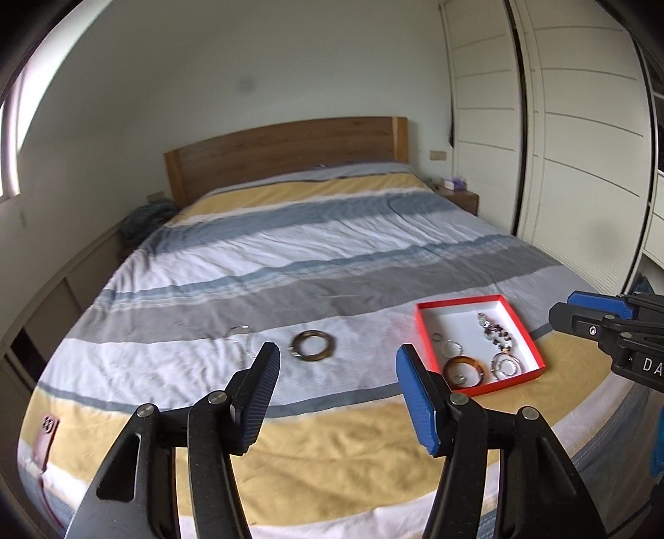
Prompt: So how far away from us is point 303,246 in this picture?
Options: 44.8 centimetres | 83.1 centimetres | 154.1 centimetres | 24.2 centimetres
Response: 83.1 centimetres

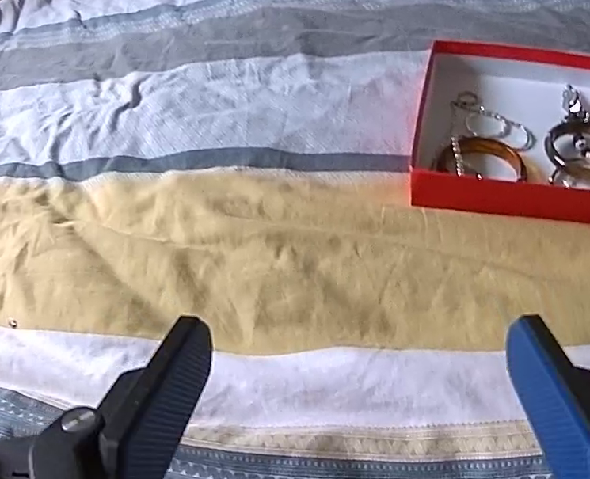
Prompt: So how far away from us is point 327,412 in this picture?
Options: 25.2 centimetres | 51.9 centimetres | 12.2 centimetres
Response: 25.2 centimetres

